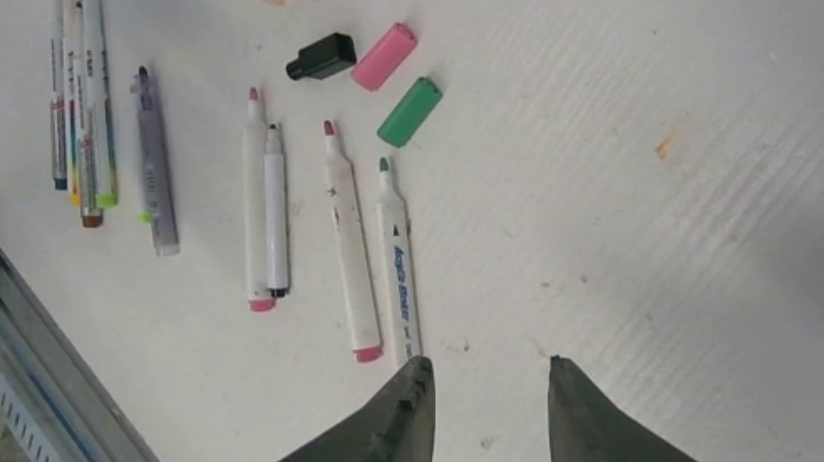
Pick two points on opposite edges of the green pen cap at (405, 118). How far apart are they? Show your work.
Actual span ≈ 3.2 cm
Endpoints: (387, 142), (433, 84)
Span in the image = √((433 - 387)² + (142 - 84)²) = 74 px
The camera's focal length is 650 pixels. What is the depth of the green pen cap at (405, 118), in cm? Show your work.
Distance from the camera = focal length · actual span / span in the image = 650 · 3.2 / 74 = 28.1 cm
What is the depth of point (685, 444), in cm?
24.3
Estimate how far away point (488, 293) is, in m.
0.276
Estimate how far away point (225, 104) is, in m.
0.337
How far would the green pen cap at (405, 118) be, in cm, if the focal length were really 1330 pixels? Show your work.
Distance from the camera = focal length · actual span / span in the image = 1330 · 3.2 / 74 = 57.5 cm
